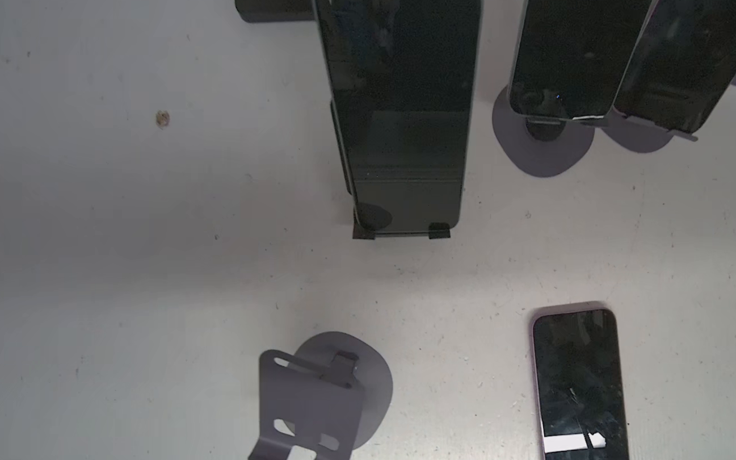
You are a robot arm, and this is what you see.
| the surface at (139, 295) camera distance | 13 inches |
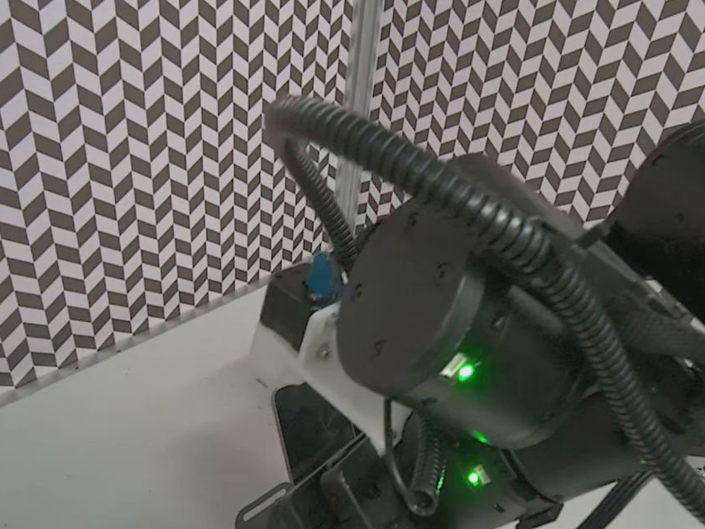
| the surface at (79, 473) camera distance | 23 inches |
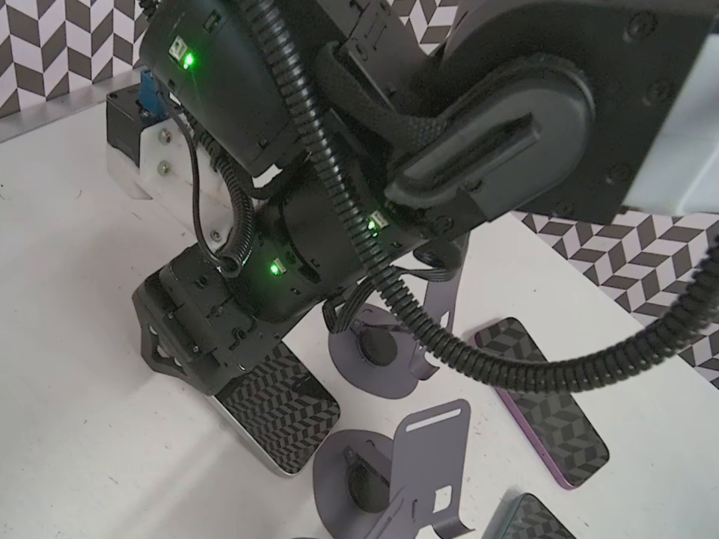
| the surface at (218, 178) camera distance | 10 inches |
